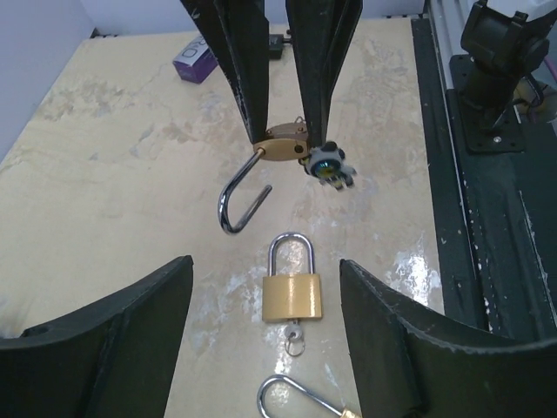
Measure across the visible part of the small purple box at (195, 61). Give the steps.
True size ≈ 6.0 cm
Edge pixels: (183, 49), (208, 74)
Size in pixels = sqrt((208 - 183)^2 + (74 - 49)^2) = 35 px
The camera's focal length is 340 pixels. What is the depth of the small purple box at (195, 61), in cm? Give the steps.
Depth = focal length * true size / size in pixels = 340 * 6.0 / 35 = 58.3 cm
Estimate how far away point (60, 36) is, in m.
0.704
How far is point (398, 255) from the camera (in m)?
0.402
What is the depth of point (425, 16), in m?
0.654
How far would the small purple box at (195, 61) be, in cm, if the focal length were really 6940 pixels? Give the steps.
Depth = focal length * true size / size in pixels = 6940 * 6.0 / 35 = 1189.7 cm
